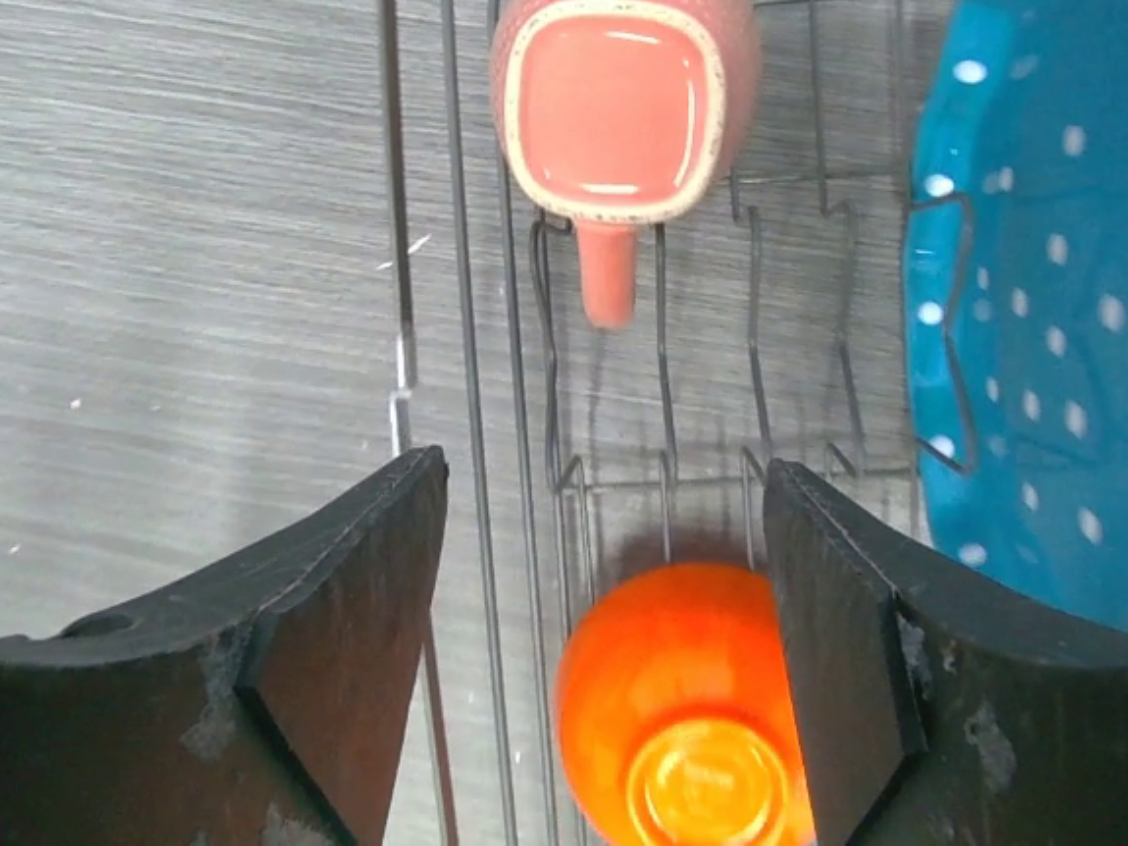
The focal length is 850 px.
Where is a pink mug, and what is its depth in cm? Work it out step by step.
Pixel: (624, 89)
Endpoints: (497, 34), (717, 178)
Apparent size = sqrt((717 - 497)^2 + (178 - 34)^2) = 263 px
Physical size ≈ 5.9 cm
Distance = focal length * physical size / apparent size = 850 * 5.9 / 263 = 19.1 cm
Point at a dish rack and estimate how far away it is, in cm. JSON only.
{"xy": [809, 203], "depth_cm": 32.2}
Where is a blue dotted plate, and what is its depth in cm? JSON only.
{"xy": [1115, 197], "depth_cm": 17.6}
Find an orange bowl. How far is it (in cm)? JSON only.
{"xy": [675, 713], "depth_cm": 26.5}
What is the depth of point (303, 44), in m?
0.334
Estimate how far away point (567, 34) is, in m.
0.186
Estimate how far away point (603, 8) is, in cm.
18.5
